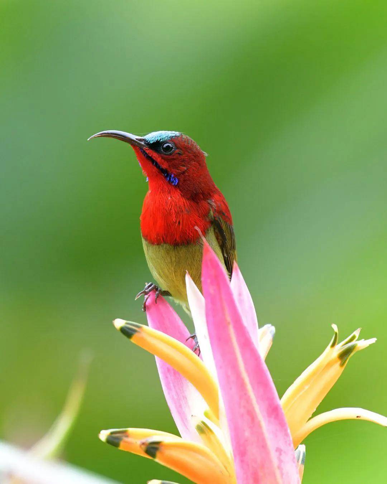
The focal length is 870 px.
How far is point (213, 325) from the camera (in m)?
0.216
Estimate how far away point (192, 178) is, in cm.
34.9
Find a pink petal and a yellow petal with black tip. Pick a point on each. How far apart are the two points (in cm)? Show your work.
Pink petal: at (172, 378), depth ≈ 25.6 cm
Yellow petal with black tip: at (319, 379), depth ≈ 24.4 cm
Offset across the image ≈ 4.1 cm
Depth offset = 25.6 − 24.4 = 1.2 cm
Total distance = √(offset across the image² + depth offset²) = √(4.1² + 1.2²) = 4.3 cm
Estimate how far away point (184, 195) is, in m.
0.346
